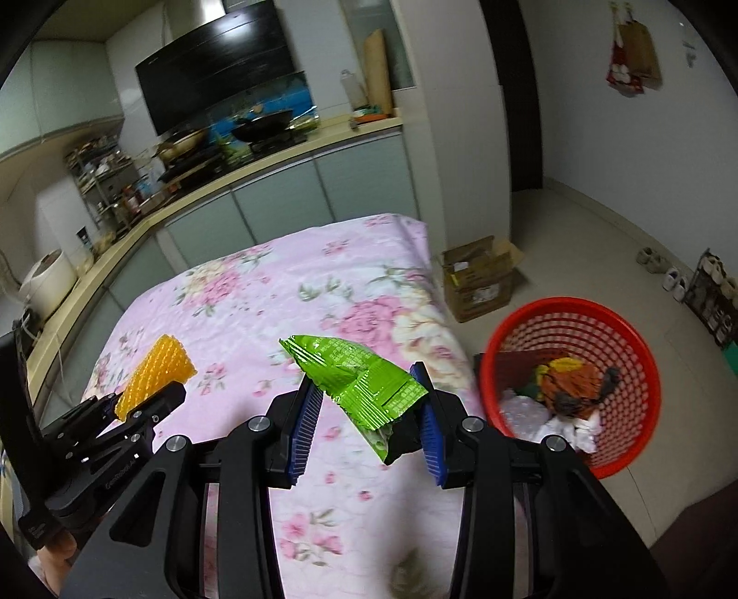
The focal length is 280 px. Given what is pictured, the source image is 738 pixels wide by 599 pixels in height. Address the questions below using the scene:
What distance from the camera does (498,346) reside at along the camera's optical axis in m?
0.26

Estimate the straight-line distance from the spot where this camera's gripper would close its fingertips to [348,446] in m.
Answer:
0.11

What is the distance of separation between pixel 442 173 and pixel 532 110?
152.7cm

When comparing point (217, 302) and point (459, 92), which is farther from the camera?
point (459, 92)

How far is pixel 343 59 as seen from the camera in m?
1.13

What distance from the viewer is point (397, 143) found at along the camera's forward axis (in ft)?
3.38

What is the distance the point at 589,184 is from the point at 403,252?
6.608 ft

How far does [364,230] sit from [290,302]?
0.18 m

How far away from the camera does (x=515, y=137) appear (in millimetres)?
1631

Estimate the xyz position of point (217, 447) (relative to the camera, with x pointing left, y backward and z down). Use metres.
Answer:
(0.044, -0.068, 0.043)

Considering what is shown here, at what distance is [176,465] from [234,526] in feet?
0.09

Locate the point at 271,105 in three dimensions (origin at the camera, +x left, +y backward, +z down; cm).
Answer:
(52.0, -122.8, -108.8)

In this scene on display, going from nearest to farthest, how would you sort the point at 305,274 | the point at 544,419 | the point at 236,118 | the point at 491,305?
1. the point at 544,419
2. the point at 305,274
3. the point at 491,305
4. the point at 236,118

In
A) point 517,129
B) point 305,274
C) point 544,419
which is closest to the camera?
point 544,419

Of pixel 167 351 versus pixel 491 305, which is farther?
pixel 491 305

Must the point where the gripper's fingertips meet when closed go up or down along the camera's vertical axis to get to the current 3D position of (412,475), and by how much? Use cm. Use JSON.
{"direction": "down", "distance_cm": 8.6}

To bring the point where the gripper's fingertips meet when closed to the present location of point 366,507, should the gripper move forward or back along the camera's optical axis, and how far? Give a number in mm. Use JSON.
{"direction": "forward", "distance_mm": 31}

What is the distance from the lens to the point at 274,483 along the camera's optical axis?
63 millimetres

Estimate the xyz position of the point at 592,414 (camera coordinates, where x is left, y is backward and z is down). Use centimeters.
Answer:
(-26.1, -23.0, 12.8)

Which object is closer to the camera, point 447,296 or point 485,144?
point 485,144

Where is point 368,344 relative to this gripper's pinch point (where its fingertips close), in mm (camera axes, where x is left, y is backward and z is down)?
(-1, -145, 4)

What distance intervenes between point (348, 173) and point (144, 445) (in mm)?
1148

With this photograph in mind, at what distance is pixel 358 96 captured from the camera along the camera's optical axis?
47.62 inches

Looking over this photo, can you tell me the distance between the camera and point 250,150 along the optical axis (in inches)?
49.76

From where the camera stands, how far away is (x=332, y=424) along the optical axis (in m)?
0.22

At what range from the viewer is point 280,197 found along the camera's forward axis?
3.517 feet

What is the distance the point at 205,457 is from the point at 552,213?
210.7cm
